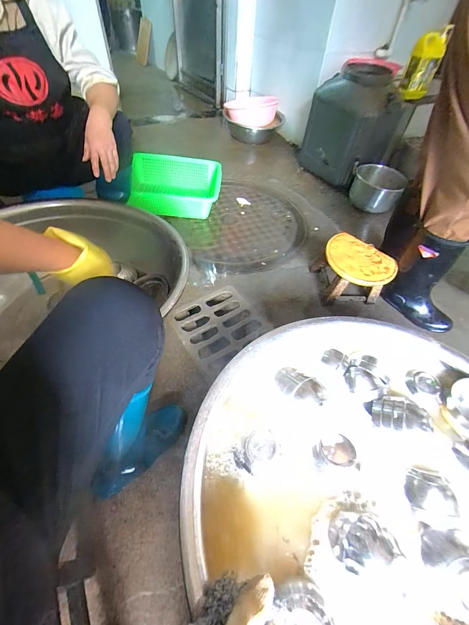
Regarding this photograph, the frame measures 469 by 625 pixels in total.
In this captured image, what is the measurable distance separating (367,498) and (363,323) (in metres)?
0.380

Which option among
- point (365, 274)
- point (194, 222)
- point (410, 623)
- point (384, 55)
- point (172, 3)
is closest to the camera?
point (410, 623)

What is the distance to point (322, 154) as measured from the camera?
146.1cm

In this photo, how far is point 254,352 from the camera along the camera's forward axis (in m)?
0.629

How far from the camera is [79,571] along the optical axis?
19.73 inches

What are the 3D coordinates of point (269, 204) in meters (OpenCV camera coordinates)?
(0.181, -0.556, 1.422)

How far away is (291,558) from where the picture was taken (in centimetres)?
43.3

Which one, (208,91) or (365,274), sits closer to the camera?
(365,274)

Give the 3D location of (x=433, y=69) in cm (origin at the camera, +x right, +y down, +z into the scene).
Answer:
(92.7, -113.2, 128.5)

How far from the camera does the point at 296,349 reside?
26.19 inches

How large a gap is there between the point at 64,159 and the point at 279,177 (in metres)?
1.101

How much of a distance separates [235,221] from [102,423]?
114.9 centimetres

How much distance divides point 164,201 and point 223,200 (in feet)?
1.052

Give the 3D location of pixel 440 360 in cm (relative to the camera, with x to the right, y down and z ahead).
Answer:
(49.6, 11.5, 66.3)

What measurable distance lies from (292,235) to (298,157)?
0.760 meters

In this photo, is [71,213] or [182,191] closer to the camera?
[71,213]

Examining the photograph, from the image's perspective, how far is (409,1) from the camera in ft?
4.907

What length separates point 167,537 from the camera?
54.6cm

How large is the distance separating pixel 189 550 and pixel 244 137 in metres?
1.985

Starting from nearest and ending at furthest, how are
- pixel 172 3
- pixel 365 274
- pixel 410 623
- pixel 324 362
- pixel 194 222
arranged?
1. pixel 410 623
2. pixel 324 362
3. pixel 365 274
4. pixel 194 222
5. pixel 172 3

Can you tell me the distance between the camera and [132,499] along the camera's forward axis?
1.913 feet

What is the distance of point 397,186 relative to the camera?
1347 mm

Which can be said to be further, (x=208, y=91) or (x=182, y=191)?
(x=208, y=91)
